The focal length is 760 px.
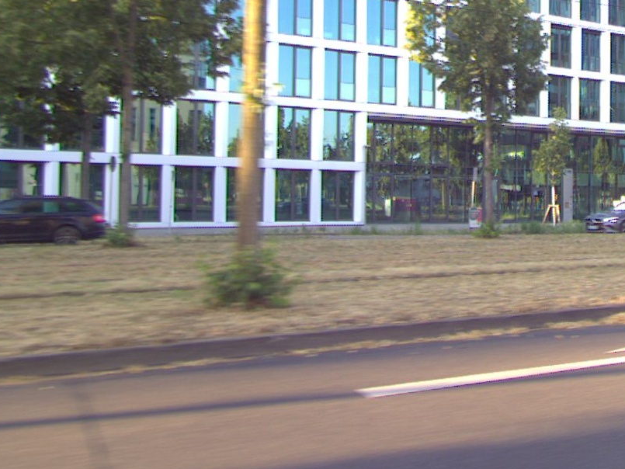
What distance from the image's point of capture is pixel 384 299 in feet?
27.6

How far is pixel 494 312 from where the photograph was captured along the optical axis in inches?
306

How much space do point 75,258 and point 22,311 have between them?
784 cm

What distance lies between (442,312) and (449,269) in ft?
16.7

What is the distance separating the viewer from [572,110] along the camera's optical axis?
50664mm

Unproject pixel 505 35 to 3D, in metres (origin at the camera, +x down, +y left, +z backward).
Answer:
(-5.27, -5.26, -20.27)

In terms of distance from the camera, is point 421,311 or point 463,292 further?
point 463,292

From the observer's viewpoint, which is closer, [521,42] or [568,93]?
[521,42]

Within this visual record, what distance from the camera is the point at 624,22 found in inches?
2045

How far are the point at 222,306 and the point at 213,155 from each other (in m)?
35.6

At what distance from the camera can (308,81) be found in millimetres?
44653

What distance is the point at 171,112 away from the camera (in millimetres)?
42172

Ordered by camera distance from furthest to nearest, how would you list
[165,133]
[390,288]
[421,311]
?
[165,133] → [390,288] → [421,311]

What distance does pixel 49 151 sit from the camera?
4043 centimetres

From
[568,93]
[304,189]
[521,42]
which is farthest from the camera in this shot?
[568,93]

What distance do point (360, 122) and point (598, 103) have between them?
1851cm

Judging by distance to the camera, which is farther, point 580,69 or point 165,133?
point 580,69

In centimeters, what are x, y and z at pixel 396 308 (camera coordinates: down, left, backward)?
(72, -86, -780)

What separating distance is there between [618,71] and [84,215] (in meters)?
41.3

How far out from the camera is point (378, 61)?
4612 cm

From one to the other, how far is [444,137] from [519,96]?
4108cm

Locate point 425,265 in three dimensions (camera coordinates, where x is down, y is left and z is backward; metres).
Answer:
(0.53, -1.92, -12.98)

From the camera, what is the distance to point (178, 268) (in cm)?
1325
